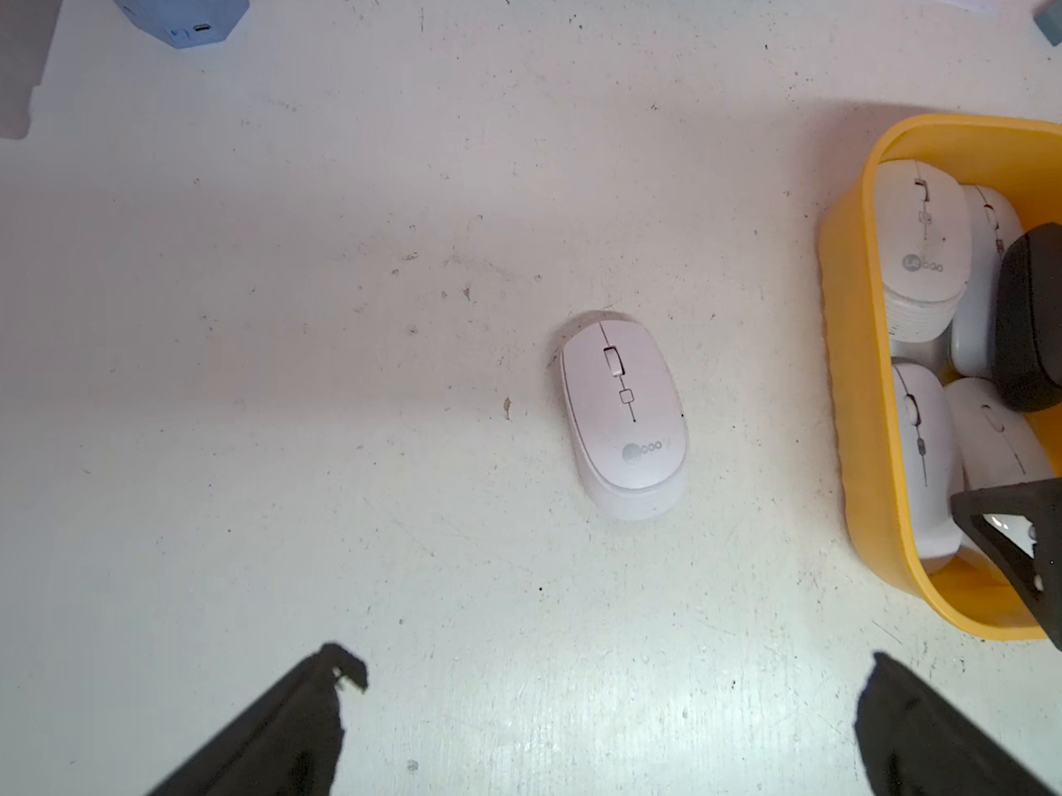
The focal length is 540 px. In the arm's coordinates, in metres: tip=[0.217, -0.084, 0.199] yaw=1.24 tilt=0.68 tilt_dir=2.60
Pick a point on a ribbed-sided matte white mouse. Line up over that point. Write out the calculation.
Ribbed-sided matte white mouse: at (920, 243)
Where the gripper would land: (536, 565)
Gap right in the image ~ 0.192 m
Gap up in the image ~ 0.153 m
Image right, in the arm's axes = (cos(yaw), sin(yaw)) = (cos(1.24), sin(1.24)) = (0.325, 0.946)
Image up, in the arm's axes = (-sin(yaw), cos(yaw)) = (-0.946, 0.325)
Move = gap right * image right + gap up * image up = 0.192 * (0.325, 0.946) + 0.153 * (-0.946, 0.325) = (-0.082, 0.231) m
Goal = tip + move = (0.217, -0.084) + (-0.082, 0.231) = (0.135, 0.147) m
Distance to move = sqrt((-0.082)**2 + 0.231**2) = 0.245 m
Already lined up (within 0.02 m)? 0.245 >= 0.02, so no
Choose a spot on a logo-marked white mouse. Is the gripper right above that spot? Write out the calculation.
Logo-marked white mouse: at (624, 418)
Where the gripper would land: (536, 565)
Gap right in the image ~ 0.041 m
Gap up in the image ~ 0.069 m
Image right, in the arm's axes = (cos(yaw), sin(yaw)) = (cos(1.24), sin(1.24)) = (0.325, 0.946)
Image up, in the arm's axes = (-sin(yaw), cos(yaw)) = (-0.946, 0.325)
Move = gap right * image right + gap up * image up = 0.041 * (0.325, 0.946) + 0.069 * (-0.946, 0.325) = (-0.052, 0.061) m
Goal = tip + move = (0.217, -0.084) + (-0.052, 0.061) = (0.165, -0.023) m
Distance to move = sqrt((-0.052)**2 + 0.061**2) = 0.080 m
Lined up (within 0.02 m)? 0.080 >= 0.02, so no
